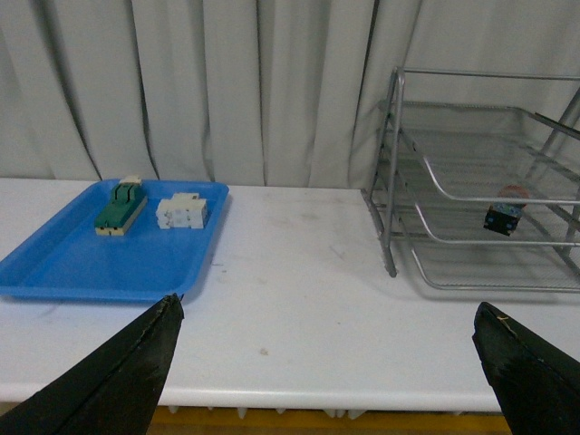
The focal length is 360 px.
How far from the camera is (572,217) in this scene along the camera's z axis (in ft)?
1.721

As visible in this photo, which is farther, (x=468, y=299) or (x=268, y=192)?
(x=268, y=192)

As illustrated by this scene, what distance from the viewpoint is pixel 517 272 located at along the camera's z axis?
539 mm

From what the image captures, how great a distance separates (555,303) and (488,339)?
0.509 metres

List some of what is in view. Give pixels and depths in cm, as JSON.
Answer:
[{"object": "green-and-beige block", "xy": [119, 209], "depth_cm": 60.9}, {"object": "flat blue tray", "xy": [82, 264], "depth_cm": 53.1}]

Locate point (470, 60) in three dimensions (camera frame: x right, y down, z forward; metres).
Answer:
(0.303, -0.272, 0.600)

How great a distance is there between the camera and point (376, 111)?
653 millimetres

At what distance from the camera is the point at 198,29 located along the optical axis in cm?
58.0

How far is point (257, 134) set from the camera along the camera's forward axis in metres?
0.683

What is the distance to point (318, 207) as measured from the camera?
69.7 centimetres

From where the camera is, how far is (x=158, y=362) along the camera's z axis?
0.086 metres

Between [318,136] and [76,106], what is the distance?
1.494ft

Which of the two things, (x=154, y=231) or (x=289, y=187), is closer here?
(x=154, y=231)

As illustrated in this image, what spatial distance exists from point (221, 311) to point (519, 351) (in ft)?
1.339

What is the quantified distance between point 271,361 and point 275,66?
465mm

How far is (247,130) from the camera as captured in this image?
0.679 m

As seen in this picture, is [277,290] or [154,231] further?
[154,231]

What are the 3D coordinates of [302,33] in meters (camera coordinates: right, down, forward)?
(0.020, -0.307, 0.584)
